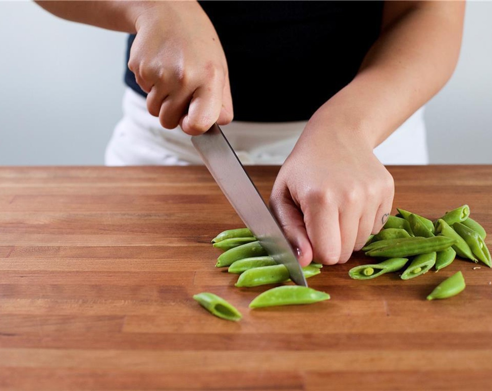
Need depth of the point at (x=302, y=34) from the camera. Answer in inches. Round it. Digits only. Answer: 37
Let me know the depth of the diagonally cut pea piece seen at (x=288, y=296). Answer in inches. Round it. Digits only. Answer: 25
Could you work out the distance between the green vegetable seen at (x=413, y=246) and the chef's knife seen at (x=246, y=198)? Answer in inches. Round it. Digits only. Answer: 5
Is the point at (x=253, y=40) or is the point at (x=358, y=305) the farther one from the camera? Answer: point at (x=253, y=40)
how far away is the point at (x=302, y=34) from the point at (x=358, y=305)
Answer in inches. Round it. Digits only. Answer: 15
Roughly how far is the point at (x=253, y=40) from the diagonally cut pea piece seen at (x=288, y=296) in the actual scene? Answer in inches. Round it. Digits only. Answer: 15
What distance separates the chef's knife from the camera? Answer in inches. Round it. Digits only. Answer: 28
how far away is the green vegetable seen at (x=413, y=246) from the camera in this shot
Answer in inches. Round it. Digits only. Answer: 27
